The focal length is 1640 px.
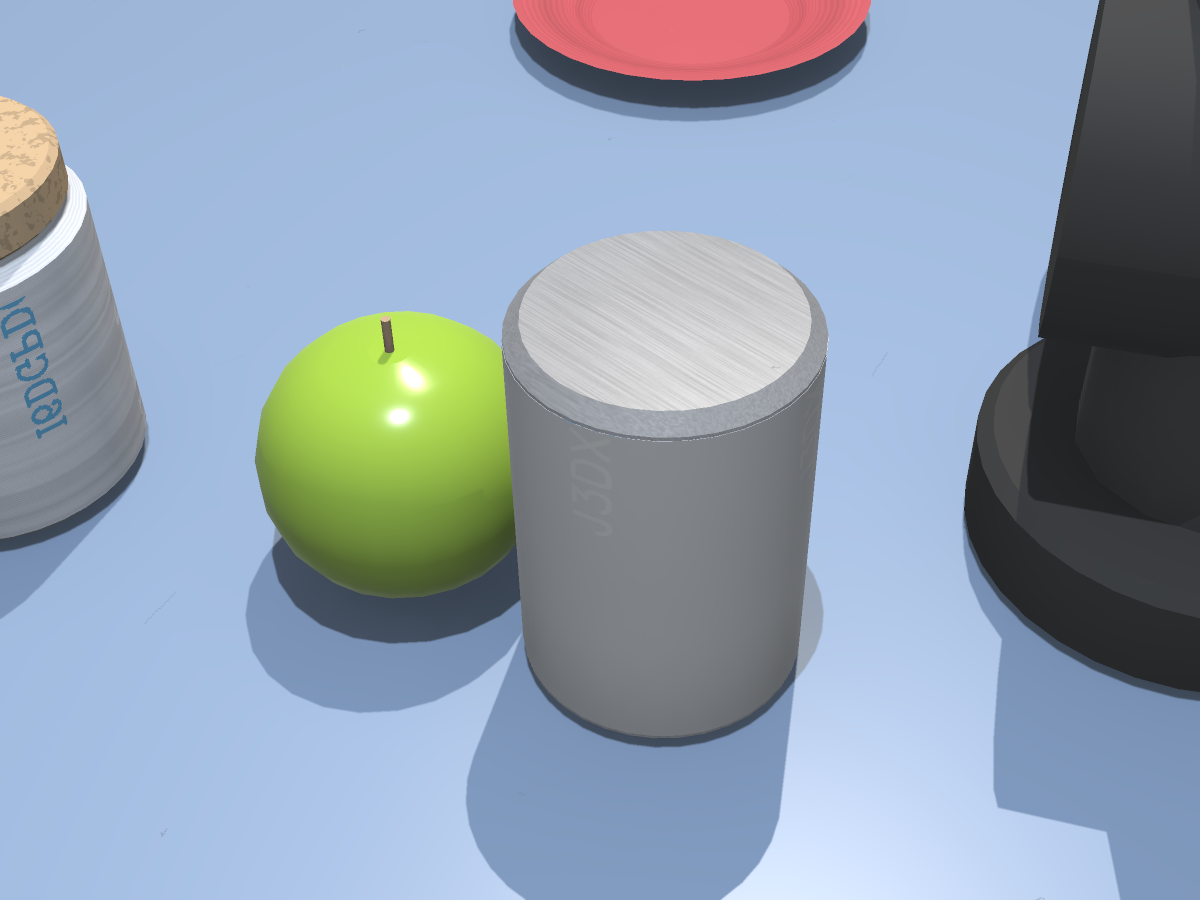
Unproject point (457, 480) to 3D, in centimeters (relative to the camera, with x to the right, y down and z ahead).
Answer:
(-3.6, 0.8, 41.3)

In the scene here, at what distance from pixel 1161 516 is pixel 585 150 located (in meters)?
0.28

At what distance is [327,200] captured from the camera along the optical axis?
604 millimetres

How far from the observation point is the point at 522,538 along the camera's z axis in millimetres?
400

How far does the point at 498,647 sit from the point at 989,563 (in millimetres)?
137

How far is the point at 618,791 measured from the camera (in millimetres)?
408

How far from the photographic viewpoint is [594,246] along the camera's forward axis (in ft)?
1.28

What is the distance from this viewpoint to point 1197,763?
0.41 meters

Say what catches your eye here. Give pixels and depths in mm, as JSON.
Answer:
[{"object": "can", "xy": [663, 476], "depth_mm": 354}]

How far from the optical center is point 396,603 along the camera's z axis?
1.496 ft

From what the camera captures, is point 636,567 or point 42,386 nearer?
point 636,567

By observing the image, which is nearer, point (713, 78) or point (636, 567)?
point (636, 567)

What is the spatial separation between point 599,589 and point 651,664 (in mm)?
26

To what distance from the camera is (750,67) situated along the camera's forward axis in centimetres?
64.3

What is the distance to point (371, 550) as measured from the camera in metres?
0.42

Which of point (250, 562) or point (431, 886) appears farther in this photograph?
point (250, 562)

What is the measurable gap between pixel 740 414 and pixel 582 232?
0.25 m

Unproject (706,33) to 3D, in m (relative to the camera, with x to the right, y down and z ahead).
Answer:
(0.044, -0.173, 0.683)
